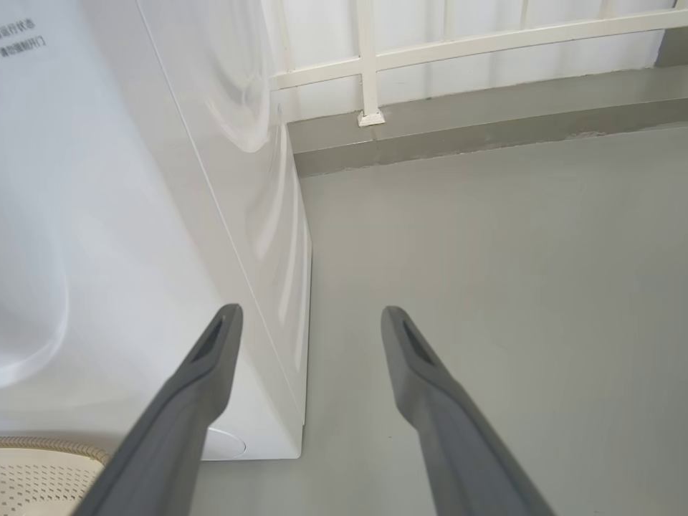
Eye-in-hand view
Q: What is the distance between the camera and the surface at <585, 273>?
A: The surface at <585, 273> sits about 607 millimeters away.
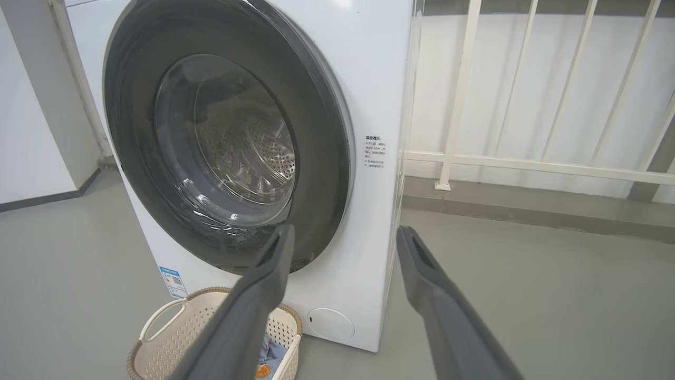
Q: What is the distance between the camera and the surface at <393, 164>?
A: The surface at <393, 164> sits about 373 millimeters away.
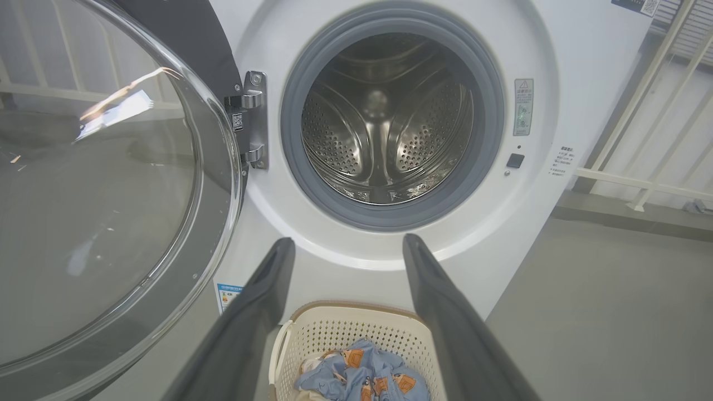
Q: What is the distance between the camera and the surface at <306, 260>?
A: The surface at <306, 260> sits about 501 millimeters away.
